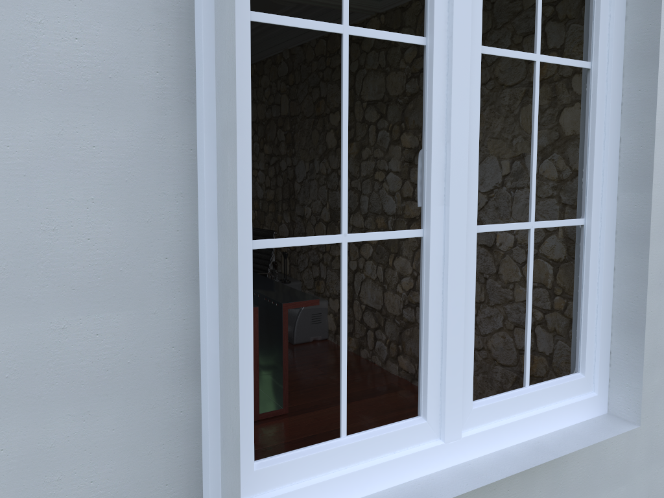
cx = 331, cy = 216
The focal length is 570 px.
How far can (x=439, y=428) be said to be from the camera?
174cm

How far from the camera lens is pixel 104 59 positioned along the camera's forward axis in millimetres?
1295

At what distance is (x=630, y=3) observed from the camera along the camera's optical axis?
2.00m

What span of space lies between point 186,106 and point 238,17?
25 cm

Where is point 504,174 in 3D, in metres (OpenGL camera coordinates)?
(1.03, 0.25, -3.42)

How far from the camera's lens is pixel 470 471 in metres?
1.73

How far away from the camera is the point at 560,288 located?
10.2 ft

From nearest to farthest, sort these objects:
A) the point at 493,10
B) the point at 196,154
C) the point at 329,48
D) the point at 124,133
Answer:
the point at 124,133
the point at 196,154
the point at 493,10
the point at 329,48

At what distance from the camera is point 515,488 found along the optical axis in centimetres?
212

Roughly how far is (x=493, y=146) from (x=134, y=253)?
2.61m

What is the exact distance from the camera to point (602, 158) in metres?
2.04

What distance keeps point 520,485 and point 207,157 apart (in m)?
1.71

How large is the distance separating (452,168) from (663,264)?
142 centimetres

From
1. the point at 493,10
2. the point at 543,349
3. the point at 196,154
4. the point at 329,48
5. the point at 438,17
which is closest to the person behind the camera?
the point at 196,154

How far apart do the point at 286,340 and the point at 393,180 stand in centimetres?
148

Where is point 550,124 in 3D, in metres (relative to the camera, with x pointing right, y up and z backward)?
(1.18, 0.50, -3.12)

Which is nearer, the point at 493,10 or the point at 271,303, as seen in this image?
the point at 493,10

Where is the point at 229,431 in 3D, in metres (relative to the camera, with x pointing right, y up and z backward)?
(-0.23, -0.49, -1.30)

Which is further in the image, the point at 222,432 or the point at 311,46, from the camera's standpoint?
the point at 311,46

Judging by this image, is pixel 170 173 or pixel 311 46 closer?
pixel 170 173

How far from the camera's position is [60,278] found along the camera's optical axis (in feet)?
4.22

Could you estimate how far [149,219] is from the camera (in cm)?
137

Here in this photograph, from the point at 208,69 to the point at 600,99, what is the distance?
4.64 ft
